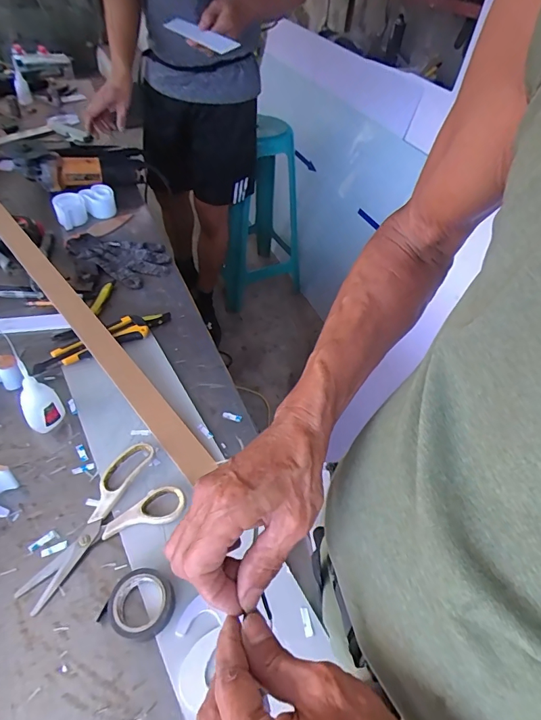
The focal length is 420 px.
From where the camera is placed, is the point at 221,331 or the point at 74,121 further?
the point at 221,331

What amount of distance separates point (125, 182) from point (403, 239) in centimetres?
82.7

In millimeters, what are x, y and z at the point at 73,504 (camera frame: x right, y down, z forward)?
(-220, 161, 472)

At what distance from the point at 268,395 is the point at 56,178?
954 millimetres

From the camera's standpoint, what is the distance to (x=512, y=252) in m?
0.210

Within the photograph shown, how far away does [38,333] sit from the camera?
0.648 metres

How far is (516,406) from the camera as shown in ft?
0.665

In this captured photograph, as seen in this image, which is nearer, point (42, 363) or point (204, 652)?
point (204, 652)

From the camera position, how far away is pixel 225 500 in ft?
0.831

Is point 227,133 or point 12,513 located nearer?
point 12,513

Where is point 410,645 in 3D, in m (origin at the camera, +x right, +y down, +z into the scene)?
(0.076, 0.155, 0.229)

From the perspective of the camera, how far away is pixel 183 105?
48.05 inches

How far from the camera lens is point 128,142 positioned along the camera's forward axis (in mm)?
1114

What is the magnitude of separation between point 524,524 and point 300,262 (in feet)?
5.955

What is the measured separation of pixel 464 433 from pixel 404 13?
2006mm

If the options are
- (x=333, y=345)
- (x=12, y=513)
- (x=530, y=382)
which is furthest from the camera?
(x=12, y=513)

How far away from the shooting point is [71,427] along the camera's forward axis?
21.28 inches

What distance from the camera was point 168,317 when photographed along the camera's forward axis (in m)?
0.698

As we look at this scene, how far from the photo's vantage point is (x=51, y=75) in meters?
1.340

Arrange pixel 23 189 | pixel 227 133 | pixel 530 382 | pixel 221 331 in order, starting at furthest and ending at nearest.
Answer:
pixel 221 331 → pixel 227 133 → pixel 23 189 → pixel 530 382

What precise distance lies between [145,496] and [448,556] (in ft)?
1.167

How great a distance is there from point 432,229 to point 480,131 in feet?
0.325

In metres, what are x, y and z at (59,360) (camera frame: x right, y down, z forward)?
(-0.297, 0.000, 0.595)
